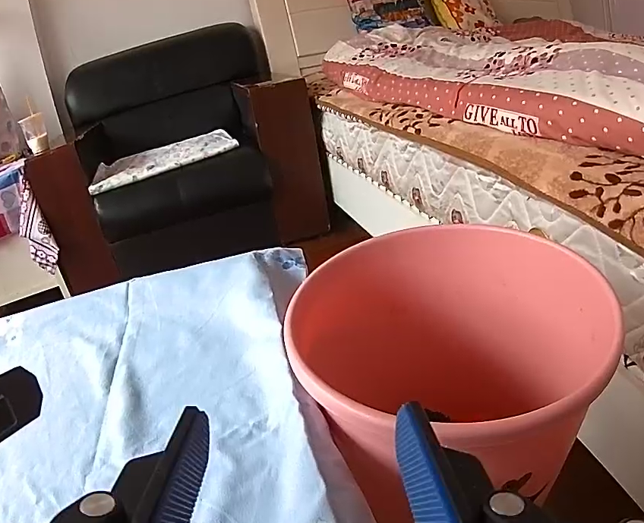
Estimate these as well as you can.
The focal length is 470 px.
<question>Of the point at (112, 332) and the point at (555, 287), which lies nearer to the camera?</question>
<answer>Should be the point at (555, 287).</answer>
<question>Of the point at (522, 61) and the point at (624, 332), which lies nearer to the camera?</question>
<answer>Should be the point at (624, 332).</answer>
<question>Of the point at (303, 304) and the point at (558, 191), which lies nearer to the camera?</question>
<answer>Should be the point at (303, 304).</answer>
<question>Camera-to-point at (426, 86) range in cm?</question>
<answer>Roughly 91.6 centimeters from the viewpoint.</answer>
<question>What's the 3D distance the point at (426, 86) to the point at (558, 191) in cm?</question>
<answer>That's roughly 46.3 centimeters.</answer>
